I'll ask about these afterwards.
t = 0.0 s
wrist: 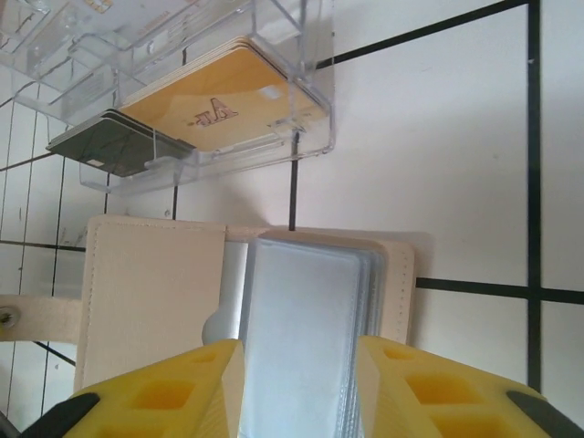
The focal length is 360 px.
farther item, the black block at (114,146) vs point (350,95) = the black block at (114,146)
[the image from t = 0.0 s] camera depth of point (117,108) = 0.18 m
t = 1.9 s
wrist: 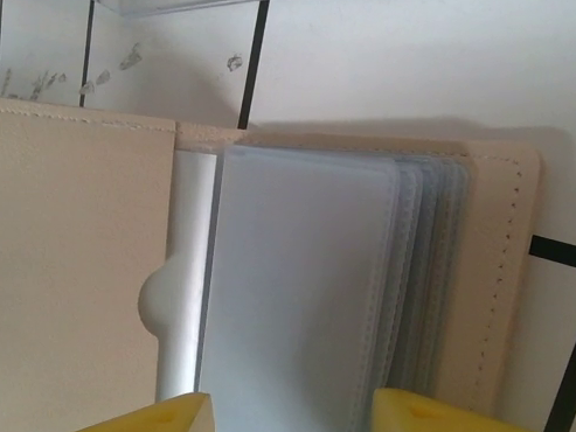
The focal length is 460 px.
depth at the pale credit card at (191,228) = 0.14 m
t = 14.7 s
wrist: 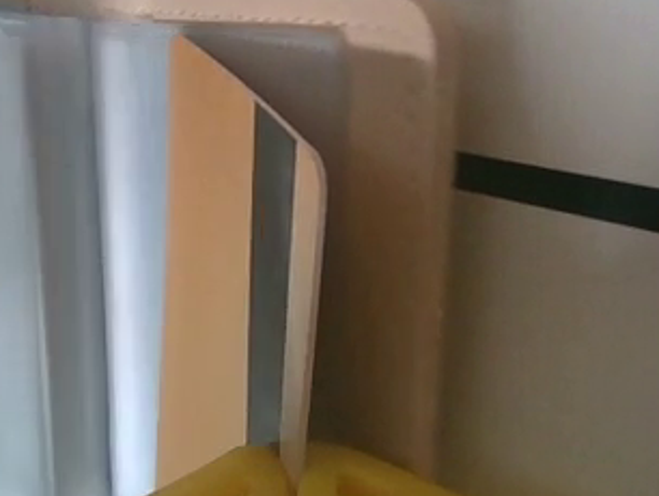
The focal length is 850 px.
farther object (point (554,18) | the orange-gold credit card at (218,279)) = the orange-gold credit card at (218,279)
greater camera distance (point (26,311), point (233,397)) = point (26,311)
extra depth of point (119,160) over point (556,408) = 0.04 m
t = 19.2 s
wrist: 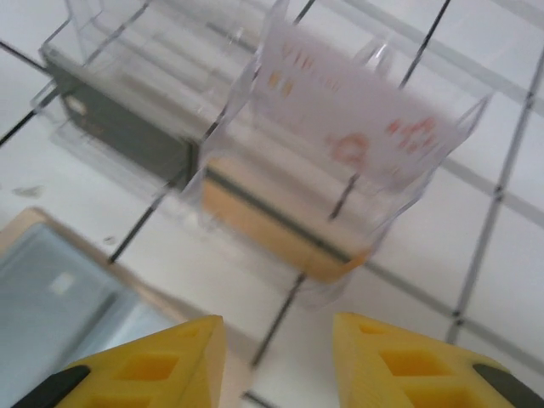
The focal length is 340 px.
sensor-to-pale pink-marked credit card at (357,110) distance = 0.14 m
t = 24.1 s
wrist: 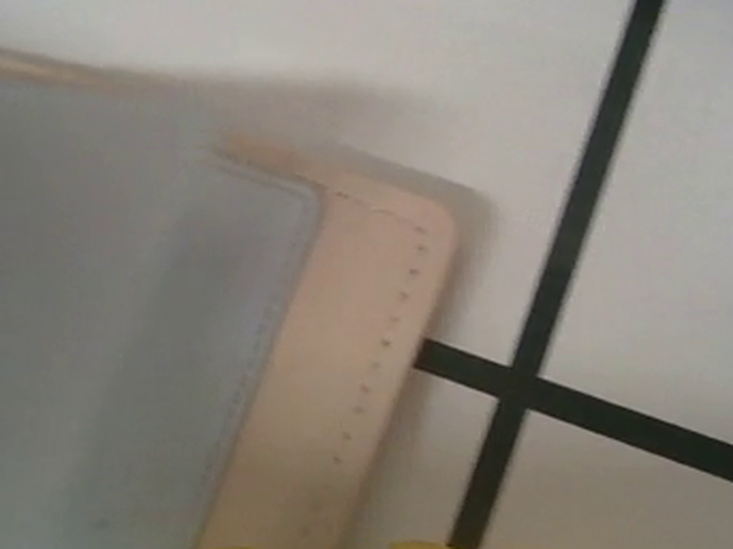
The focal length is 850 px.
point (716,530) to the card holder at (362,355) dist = 0.04 m
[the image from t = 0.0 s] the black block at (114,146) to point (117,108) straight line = 0.05 m
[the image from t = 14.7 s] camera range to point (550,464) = 0.09 m
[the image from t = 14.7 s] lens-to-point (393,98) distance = 0.09 m
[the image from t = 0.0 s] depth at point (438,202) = 0.13 m
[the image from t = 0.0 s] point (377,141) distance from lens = 0.15 m
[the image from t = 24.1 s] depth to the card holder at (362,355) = 0.10 m
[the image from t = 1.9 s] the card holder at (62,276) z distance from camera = 0.12 m
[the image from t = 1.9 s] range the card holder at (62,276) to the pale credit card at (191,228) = 0.04 m
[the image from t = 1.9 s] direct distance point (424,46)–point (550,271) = 0.06 m
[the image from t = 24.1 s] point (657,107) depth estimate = 0.11 m
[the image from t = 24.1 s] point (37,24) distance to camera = 0.12 m
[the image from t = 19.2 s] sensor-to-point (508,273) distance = 0.23 m
